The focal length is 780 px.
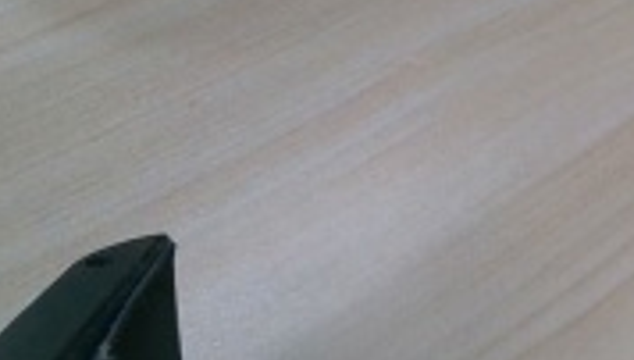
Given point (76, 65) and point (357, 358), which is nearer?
point (357, 358)

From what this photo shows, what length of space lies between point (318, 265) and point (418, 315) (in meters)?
0.021

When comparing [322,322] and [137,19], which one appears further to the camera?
[137,19]

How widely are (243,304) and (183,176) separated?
0.095 feet

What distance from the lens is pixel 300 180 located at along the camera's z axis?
156 millimetres

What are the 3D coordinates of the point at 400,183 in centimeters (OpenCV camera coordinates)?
(1.7, 0.1, 15.8)

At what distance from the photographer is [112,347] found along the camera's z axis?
0.253ft

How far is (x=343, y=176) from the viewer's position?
6.20 inches

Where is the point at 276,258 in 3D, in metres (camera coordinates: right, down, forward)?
(-0.007, 0.015, 0.146)

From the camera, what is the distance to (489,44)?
0.182 meters

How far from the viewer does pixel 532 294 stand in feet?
0.491

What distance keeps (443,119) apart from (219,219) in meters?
0.054

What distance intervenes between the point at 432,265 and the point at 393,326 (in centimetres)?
1.5

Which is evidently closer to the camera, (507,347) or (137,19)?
(507,347)

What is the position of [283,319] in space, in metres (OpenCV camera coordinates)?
(-0.006, 0.025, 0.140)

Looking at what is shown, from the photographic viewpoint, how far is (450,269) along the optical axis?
0.150 m

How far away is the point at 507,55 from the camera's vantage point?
0.181 m

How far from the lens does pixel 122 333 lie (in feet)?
0.262

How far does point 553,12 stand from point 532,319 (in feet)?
0.273

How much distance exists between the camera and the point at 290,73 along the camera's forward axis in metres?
0.169

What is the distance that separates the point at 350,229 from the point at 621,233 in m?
0.059
